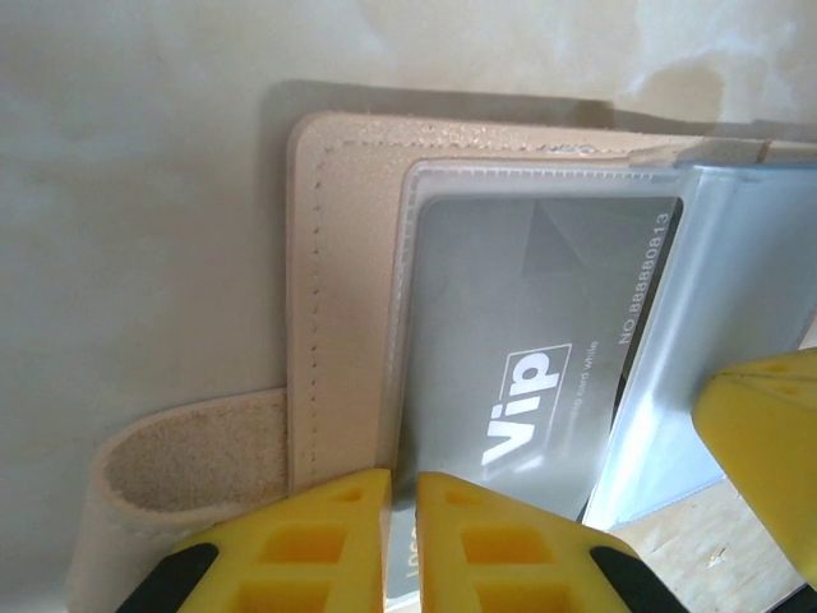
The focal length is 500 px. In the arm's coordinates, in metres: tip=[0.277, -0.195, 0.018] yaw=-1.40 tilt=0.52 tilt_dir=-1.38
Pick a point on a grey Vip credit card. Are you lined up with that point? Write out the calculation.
Grey Vip credit card: at (534, 287)
Where the gripper would land: (404, 494)
Gap right in the picture ~ 0.024 m
Gap up in the picture ~ 0.038 m
Picture right, in the arm's axes = (cos(yaw), sin(yaw)) = (cos(-1.40), sin(-1.40)) = (0.170, -0.985)
Picture up, in the arm's axes = (-sin(yaw), cos(yaw)) = (0.985, 0.170)
Move = gap right * picture right + gap up * picture up = 0.024 * (0.170, -0.985) + 0.038 * (0.985, 0.170) = (0.042, -0.017) m
Goal = tip + move = (0.277, -0.195) + (0.042, -0.017) = (0.319, -0.212) m
Distance to move = sqrt(0.042**2 + (-0.017)**2) = 0.045 m
Lined up (within 0.02 m)? 0.045 >= 0.02, so no
